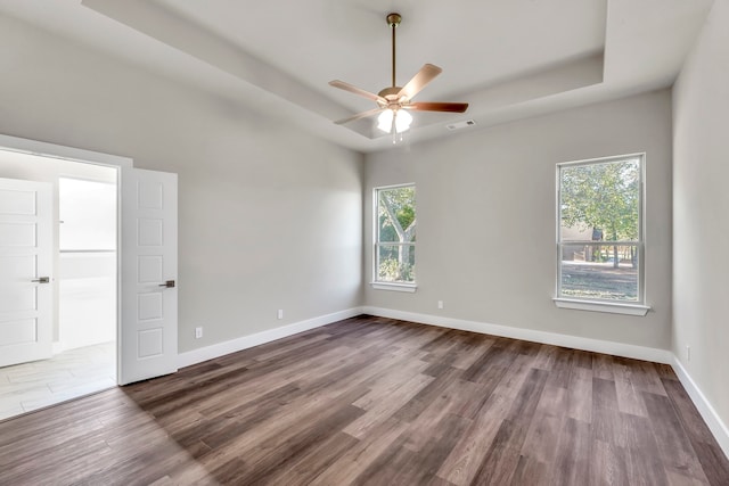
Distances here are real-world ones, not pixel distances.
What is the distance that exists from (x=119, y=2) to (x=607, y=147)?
507 cm

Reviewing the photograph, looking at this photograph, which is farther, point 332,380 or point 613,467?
point 332,380

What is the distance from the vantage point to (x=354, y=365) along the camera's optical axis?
3.60 m

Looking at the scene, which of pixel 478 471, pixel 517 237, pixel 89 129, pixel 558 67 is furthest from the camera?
pixel 517 237

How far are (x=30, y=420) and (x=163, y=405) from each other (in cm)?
90

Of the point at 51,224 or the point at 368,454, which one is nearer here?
the point at 368,454

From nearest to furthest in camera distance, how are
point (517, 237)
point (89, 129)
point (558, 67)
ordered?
point (89, 129), point (558, 67), point (517, 237)

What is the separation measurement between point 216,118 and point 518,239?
4.19 m

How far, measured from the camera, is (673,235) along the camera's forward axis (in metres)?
3.49

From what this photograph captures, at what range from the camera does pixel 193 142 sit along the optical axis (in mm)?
3660

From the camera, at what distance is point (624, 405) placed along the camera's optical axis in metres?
2.72

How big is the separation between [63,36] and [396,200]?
4535 mm

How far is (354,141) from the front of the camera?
5.40 m

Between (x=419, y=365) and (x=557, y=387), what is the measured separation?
4.32 ft

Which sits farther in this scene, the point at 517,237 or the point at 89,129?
the point at 517,237

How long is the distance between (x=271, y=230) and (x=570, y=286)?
4031mm

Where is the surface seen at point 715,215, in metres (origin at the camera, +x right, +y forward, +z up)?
(2.50, 2.31, 0.19)

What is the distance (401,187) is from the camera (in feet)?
18.9

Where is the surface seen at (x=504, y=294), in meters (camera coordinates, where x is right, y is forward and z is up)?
(1.99, 4.64, -0.73)

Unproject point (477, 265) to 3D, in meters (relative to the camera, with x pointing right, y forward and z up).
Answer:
(1.69, 4.87, -0.34)

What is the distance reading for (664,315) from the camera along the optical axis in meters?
3.62

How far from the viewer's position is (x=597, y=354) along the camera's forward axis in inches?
154

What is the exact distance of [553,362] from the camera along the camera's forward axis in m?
3.67
